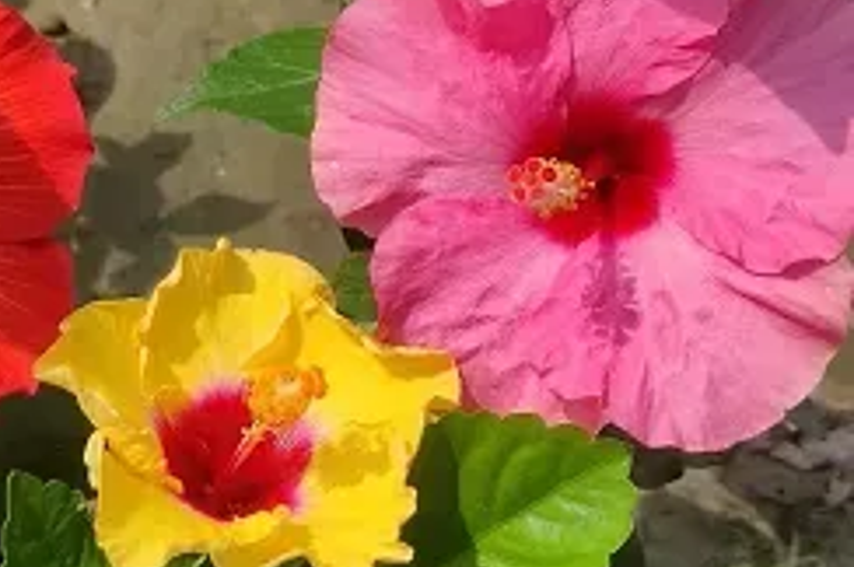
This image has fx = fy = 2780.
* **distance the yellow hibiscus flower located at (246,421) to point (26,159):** 3in.
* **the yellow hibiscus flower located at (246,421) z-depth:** 25in.
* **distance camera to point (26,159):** 27in.
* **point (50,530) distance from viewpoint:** 26in.
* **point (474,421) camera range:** 25in.
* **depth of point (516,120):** 25in.
